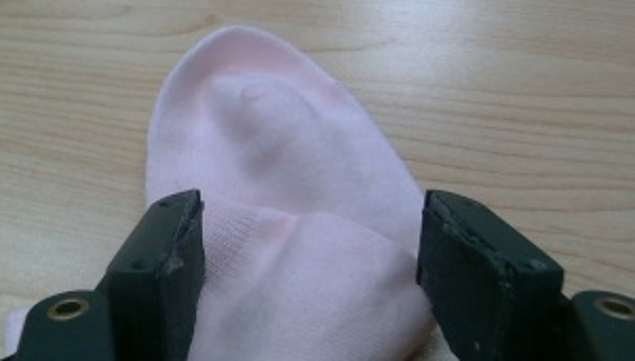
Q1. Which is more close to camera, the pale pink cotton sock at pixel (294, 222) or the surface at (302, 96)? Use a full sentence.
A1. Weighing the pale pink cotton sock at pixel (294, 222) against the surface at (302, 96) for camera distance, the nearer is the pale pink cotton sock at pixel (294, 222).

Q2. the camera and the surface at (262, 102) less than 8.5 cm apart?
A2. no

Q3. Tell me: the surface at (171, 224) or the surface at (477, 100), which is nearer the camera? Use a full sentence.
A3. Between the surface at (171, 224) and the surface at (477, 100), the one closer to the camera is the surface at (171, 224).

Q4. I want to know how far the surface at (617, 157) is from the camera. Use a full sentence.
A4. Along the camera's viewing axis, the surface at (617, 157) is 13.8 cm out.

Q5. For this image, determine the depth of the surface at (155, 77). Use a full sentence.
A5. Seen from the camera, the surface at (155, 77) lies at a depth of 14.9 cm.

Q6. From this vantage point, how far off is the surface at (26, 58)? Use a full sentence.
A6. In this image, the depth of the surface at (26, 58) is roughly 15.2 cm.

